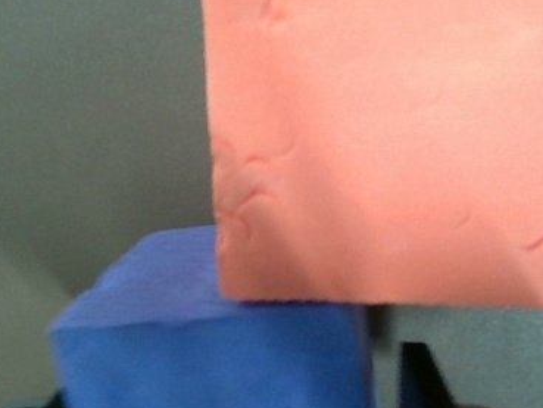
Tell me how far into the scene the spot at pixel <467, 106> sits, measured from the camera. (Unit: mm)
=> 89 millimetres
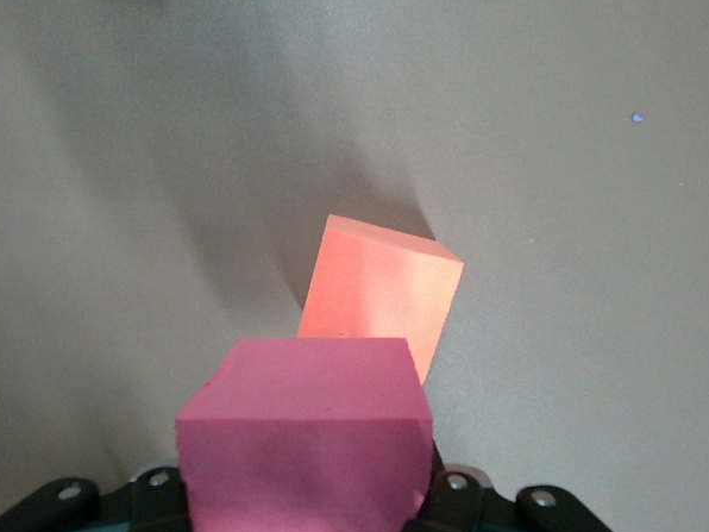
Tell me how far into the scene the spot at pixel <314, 412> sits, measured from the camera. (Unit: mm)
=> 110 millimetres
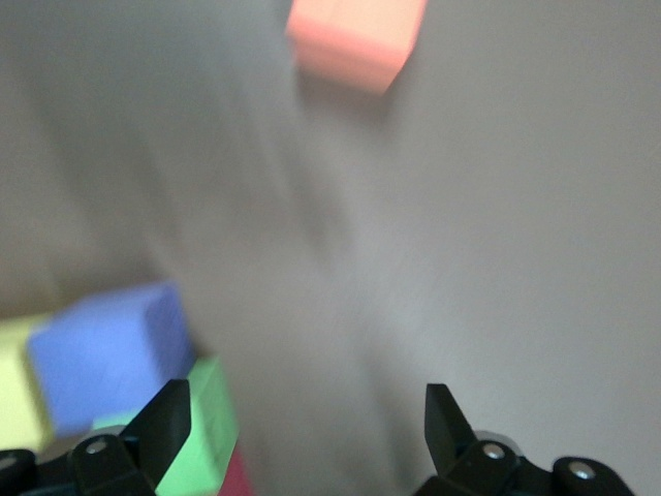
Tell me how far into the scene the spot at pixel <480, 128> sits, measured from the camera. (Unit: mm)
=> 268 millimetres
